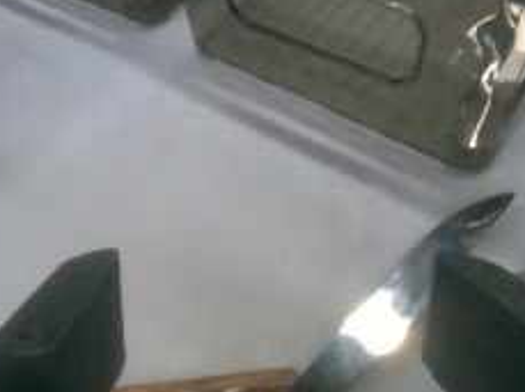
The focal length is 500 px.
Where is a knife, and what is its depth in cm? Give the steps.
Location: (372, 333)
Opposite edges: (326, 346), (359, 377)
Apparent span = sqrt((359 - 326)^2 + (377 - 346)^2) = 45 px
Real span: about 1.3 cm
Distance from the camera = focal length * real span / apparent span = 500 * 1.3 / 45 = 14.4 cm
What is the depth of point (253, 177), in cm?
20.9
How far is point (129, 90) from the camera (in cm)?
24.5
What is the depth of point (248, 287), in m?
0.185
